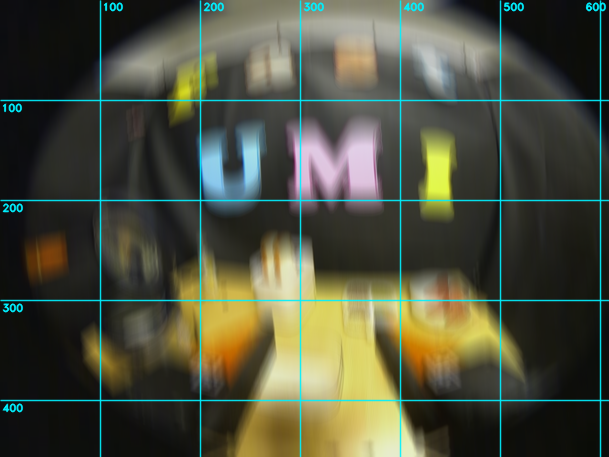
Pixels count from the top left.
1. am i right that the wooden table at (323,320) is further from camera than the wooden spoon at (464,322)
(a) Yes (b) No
a
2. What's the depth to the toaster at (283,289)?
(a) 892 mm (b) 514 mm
b
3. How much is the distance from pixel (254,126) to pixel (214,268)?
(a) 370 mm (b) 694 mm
b
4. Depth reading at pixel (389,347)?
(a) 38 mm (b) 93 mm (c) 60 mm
b
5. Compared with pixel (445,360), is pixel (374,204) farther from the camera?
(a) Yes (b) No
a
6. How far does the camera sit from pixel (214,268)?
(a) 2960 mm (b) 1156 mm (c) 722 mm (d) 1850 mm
c
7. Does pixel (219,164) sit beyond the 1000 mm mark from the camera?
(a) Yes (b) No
b
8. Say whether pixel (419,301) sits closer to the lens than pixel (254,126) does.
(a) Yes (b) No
a
